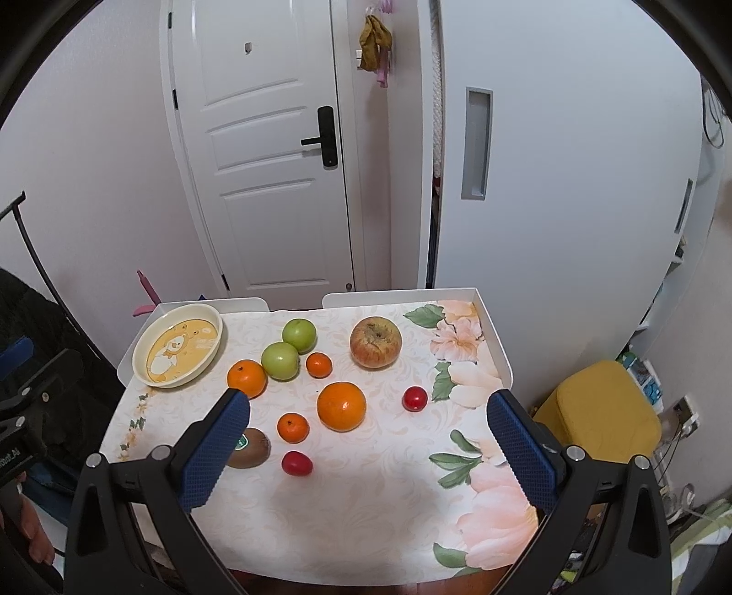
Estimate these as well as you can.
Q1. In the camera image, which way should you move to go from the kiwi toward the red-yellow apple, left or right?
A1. right

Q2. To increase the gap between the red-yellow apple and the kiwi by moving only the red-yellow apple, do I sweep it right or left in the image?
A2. right

